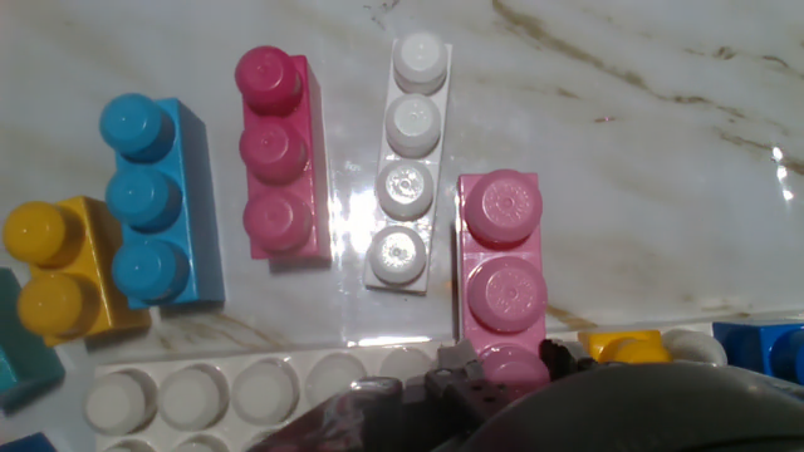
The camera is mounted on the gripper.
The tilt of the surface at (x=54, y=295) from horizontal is 16°.
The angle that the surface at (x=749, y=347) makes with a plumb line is 2°.
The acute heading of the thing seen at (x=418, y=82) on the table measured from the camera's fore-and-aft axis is 9°.
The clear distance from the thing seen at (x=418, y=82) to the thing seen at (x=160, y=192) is 0.070 m.
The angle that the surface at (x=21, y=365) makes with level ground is 90°.
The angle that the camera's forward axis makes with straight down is 8°.
